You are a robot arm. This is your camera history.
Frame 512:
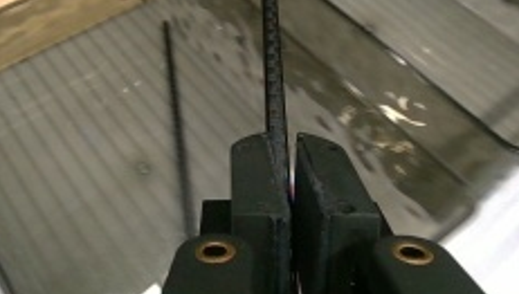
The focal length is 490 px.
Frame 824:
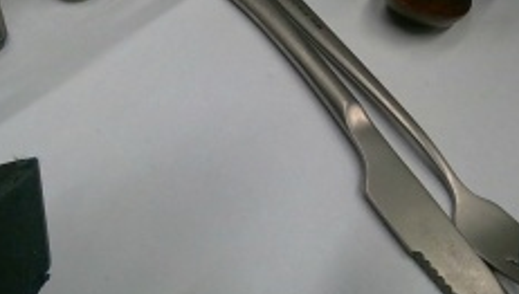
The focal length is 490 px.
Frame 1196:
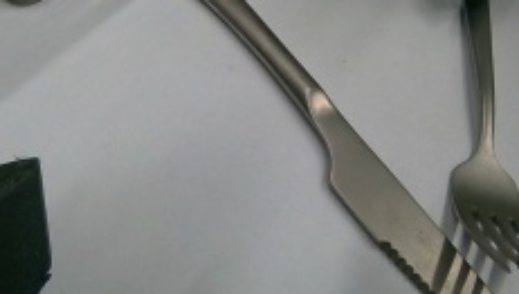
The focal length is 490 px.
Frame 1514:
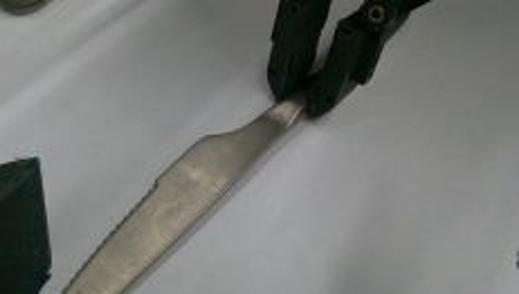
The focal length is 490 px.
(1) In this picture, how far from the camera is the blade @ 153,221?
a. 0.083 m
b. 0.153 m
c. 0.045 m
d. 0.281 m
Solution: b. 0.153 m
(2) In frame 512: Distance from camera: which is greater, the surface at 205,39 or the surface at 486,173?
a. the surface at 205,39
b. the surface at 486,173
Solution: a. the surface at 205,39
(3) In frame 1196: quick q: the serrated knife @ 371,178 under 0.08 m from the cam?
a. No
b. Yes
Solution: a. No
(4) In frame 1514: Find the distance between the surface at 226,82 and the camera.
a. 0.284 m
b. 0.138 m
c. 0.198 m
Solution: c. 0.198 m
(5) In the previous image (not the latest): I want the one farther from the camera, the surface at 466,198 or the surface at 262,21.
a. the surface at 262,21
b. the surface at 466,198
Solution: a. the surface at 262,21
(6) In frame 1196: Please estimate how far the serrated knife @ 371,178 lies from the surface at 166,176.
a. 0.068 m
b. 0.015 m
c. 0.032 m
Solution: a. 0.068 m
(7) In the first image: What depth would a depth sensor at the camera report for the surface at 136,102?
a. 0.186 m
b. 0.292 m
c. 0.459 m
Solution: b. 0.292 m
